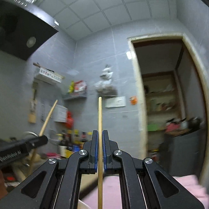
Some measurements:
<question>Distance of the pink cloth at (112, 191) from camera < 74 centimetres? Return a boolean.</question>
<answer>True</answer>
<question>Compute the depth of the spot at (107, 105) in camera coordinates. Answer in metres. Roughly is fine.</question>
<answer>Roughly 0.88 metres from the viewpoint.</answer>
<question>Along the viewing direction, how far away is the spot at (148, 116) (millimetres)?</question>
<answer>Approximately 1917 millimetres.</answer>
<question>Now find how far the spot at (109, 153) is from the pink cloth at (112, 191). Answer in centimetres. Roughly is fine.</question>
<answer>They're about 40 centimetres apart.</answer>
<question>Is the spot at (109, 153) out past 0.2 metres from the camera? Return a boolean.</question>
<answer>False</answer>
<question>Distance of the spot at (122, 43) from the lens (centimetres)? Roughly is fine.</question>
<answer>That's 95 centimetres.</answer>
